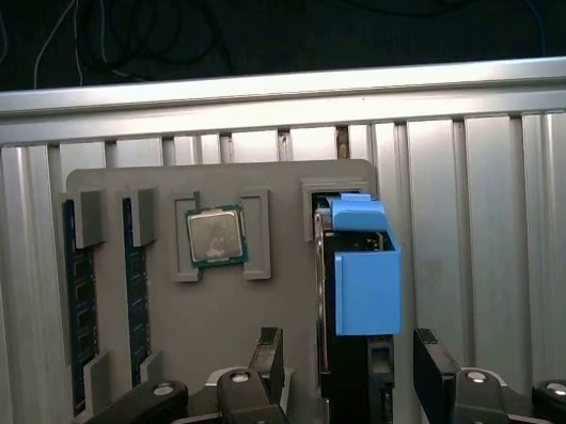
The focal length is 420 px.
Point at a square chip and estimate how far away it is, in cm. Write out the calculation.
Pixel: (214, 229)
Edge pixels: (212, 208), (220, 263)
Size in the image = √((220 − 212)² + (263 − 208)²) = 56 px
Actual size ≈ 3.6 cm
Depth = focal length × actual size / size in the image = 420 × 3.6 / 56 = 27.0 cm
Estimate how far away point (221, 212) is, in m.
0.270
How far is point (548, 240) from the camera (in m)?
0.292
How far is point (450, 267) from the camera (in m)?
0.292
